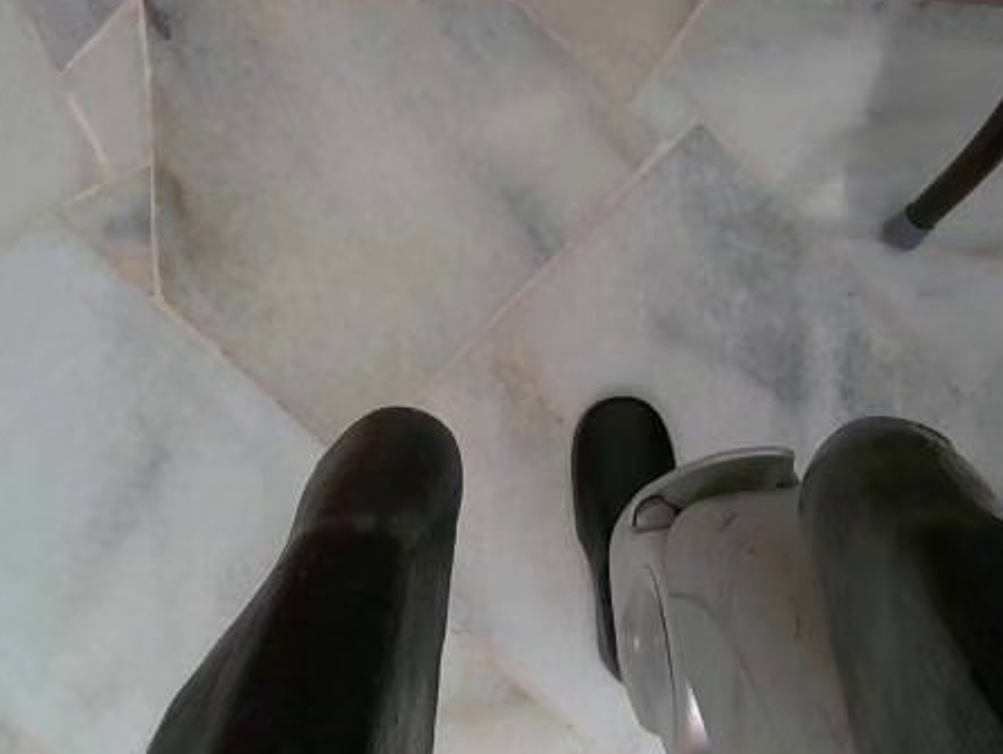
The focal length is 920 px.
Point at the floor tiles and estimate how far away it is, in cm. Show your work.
Location: (288, 192)
Edges: (156, 205), (603, 205)
Size in the image = 603 - 156 = 447 px
Physical size ≈ 30.6 cm
Distance from the camera = focal length · physical size / size in the image = 920 · 30.6 / 447 = 63.0 cm
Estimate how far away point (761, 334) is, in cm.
64.3
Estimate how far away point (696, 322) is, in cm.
64.1
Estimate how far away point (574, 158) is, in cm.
63.3
